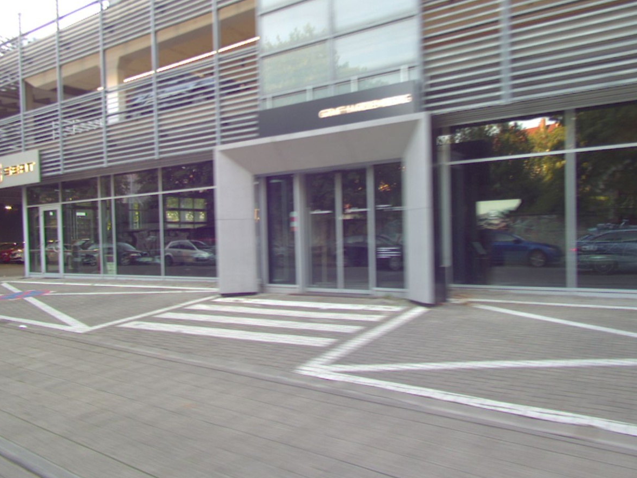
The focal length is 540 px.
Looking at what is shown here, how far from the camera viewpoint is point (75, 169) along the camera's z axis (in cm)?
1665

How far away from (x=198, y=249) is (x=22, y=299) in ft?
15.4

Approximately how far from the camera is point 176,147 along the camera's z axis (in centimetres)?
1325

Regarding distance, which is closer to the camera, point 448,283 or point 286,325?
point 286,325

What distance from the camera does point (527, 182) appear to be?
32.8ft

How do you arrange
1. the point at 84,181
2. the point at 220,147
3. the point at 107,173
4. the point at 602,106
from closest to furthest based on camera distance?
1. the point at 602,106
2. the point at 220,147
3. the point at 107,173
4. the point at 84,181

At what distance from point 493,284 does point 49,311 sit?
8.89 meters

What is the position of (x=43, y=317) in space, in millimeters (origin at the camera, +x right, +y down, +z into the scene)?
(-5363, 1496, 9999)

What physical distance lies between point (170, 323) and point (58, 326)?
221 cm

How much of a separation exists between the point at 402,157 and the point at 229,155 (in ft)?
11.6

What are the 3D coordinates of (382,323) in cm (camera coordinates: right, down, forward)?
(90, 118, 787)

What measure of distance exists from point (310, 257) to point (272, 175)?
1856mm

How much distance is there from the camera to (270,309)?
9.54 metres

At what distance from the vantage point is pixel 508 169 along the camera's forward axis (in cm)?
1028

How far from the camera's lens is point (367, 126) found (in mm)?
9302

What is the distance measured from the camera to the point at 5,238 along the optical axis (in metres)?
47.2

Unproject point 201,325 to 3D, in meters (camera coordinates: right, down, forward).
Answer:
(-1.87, 1.34, 8.41)

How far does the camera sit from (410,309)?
348 inches

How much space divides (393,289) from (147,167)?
8.44 m

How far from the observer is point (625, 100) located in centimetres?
931

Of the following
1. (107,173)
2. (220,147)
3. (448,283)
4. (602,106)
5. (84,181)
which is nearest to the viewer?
(448,283)

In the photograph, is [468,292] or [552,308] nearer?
[552,308]

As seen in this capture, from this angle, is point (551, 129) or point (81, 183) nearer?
point (551, 129)
